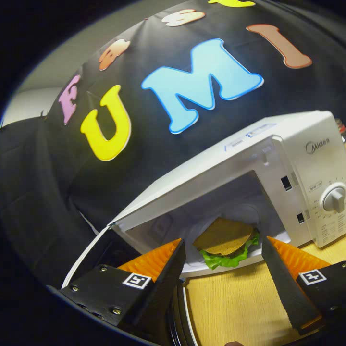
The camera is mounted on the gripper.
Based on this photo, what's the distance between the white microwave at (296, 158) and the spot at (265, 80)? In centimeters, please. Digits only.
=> 42.8
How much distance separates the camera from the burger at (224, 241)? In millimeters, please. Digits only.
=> 241
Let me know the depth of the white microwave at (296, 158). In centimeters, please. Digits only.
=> 10.9
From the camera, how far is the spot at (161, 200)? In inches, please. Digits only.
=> 7.2
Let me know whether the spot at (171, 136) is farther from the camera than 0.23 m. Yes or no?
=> yes
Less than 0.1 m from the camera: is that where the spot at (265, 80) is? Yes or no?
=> no
